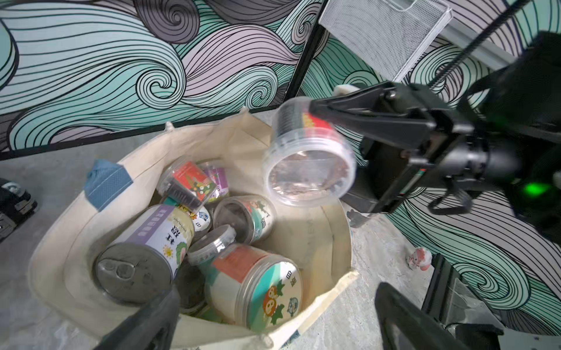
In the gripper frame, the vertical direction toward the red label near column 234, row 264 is down.
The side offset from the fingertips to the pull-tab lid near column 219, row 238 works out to 7.5 centimeters to the left.
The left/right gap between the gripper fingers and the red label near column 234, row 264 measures 4.8 centimeters to the left.
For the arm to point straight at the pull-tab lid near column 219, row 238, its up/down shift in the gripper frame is 9.3 centimeters down.
